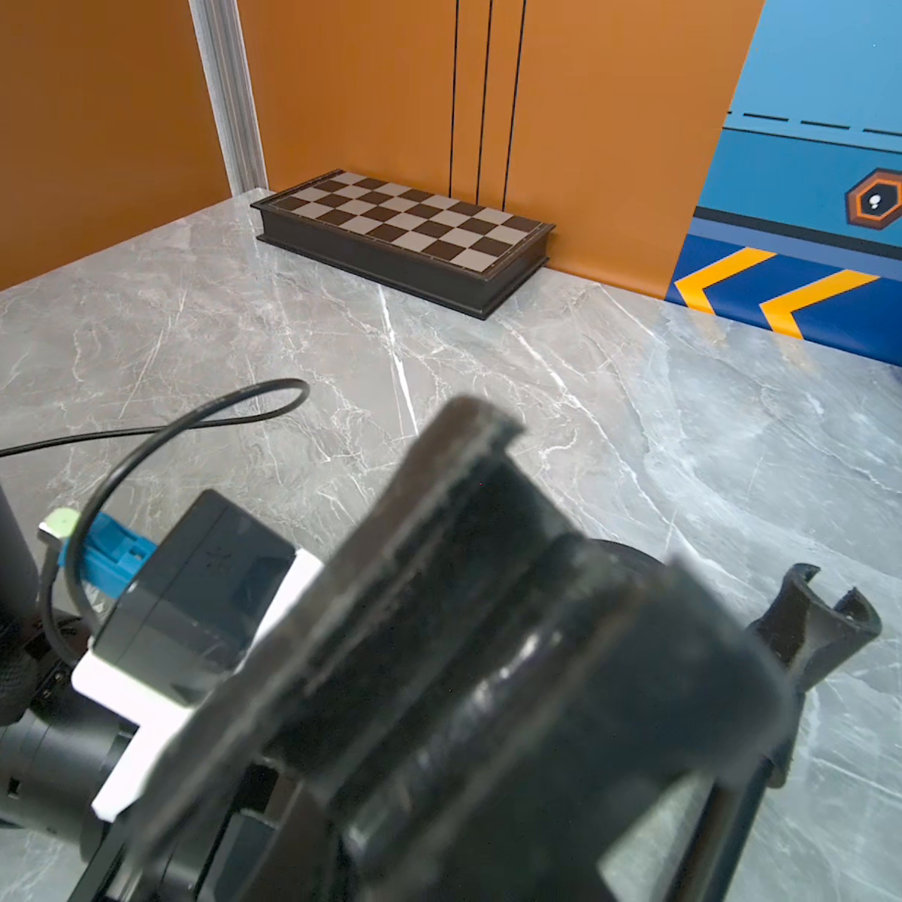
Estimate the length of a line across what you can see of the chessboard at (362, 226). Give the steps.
Real size ≈ 32.1 cm
Edges: (264, 198), (529, 275)
Apparent size = √((529 − 264)² + (275 − 198)²) = 276 px
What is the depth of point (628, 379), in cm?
42.5
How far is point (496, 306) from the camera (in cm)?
49.8
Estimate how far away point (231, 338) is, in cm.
46.0
